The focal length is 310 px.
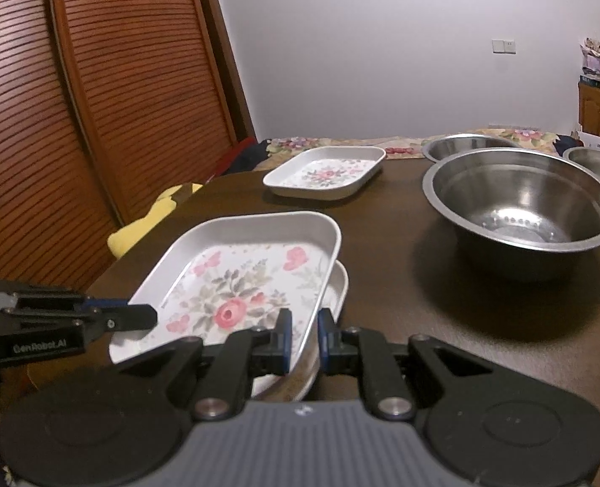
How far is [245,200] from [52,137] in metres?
0.70

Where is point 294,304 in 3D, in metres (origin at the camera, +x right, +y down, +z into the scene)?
(-0.003, 0.034, 0.172)

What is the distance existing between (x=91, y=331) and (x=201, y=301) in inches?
3.13

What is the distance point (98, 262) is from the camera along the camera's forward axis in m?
0.83

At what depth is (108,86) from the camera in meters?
0.77

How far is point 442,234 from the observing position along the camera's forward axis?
270 millimetres

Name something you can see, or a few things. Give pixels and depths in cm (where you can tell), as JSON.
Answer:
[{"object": "yellow plush toy", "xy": [152, 223]}, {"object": "louvred wooden door", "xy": [93, 93], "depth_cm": 72.0}]

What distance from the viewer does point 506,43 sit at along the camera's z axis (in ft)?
4.56

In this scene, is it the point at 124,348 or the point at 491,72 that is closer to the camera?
the point at 124,348

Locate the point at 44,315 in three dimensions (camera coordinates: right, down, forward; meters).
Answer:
(-0.156, 0.044, 0.138)

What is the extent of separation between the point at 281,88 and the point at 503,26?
1731 millimetres

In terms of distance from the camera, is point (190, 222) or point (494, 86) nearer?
point (190, 222)

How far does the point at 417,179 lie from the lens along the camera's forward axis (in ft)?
1.23

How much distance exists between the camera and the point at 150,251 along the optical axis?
15.29 inches

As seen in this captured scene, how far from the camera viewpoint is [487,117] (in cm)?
175.6

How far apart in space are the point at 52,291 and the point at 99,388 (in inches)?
8.39

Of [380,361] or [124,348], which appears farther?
[124,348]

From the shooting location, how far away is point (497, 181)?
26.2 cm
